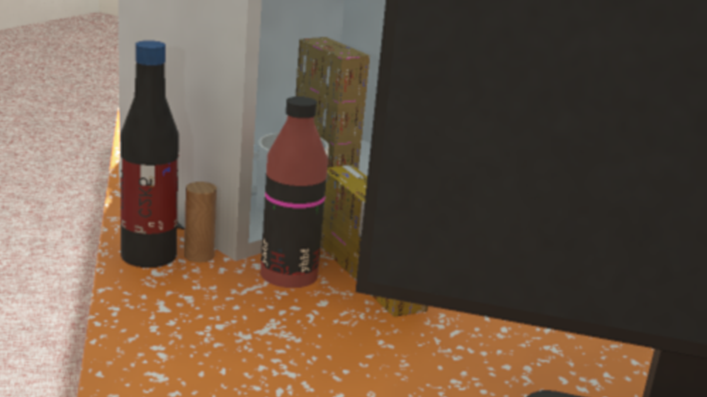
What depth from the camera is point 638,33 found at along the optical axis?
24.52 inches

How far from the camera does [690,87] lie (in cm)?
62.9

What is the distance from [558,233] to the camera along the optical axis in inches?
26.85

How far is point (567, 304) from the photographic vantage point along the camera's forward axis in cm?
70.0

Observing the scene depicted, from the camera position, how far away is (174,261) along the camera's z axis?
997mm

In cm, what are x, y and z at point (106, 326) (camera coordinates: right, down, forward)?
(-22.8, 11.9, 86.3)

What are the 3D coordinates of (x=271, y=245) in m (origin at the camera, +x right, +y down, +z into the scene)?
(-0.083, 0.048, 0.957)

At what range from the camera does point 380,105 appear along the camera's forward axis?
674mm

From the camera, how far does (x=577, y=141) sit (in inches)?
25.81

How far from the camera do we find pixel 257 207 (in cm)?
110.3

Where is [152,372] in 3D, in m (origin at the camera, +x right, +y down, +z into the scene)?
(-0.173, 0.149, 0.804)

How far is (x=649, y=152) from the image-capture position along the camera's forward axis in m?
0.649
